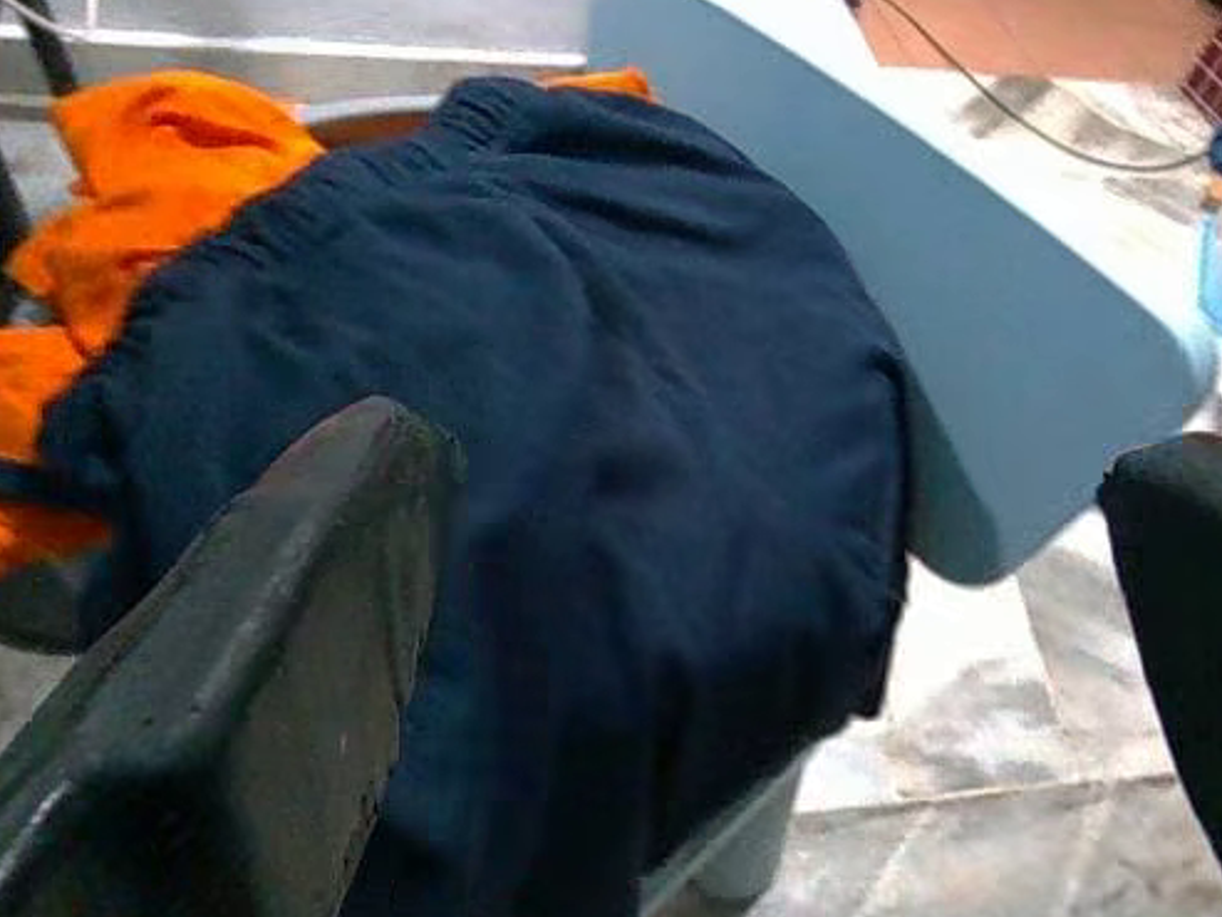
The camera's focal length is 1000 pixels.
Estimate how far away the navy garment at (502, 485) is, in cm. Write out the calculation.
Actual size: about 28.8 cm
Edges: (264, 197), (749, 783)
Size in the image = sqrt((749 - 264)^2 + (783 - 197)^2) = 761 px
Distance = focal length * actual size / size in the image = 1000 * 28.8 / 761 = 37.8 cm
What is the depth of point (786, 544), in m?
0.350
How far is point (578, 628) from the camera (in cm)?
29.8
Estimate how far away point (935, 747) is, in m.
0.972
